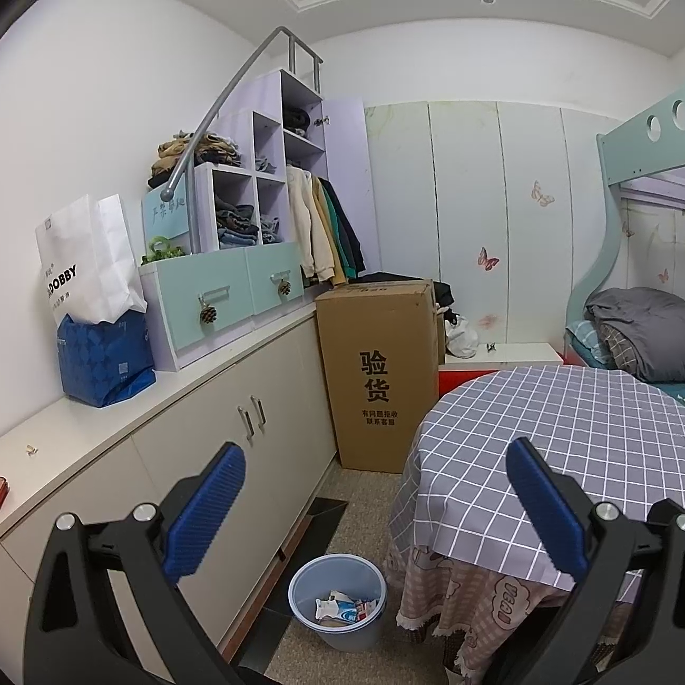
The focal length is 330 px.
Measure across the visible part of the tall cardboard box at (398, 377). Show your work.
Real size ≈ 46.2 cm
Endpoints: (327, 382), (438, 375)
Size in pixels = √((438 - 327)² + (382 - 375)²) = 111 px
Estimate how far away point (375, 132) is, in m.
1.59
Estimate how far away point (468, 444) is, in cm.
48.5
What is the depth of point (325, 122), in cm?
153.8
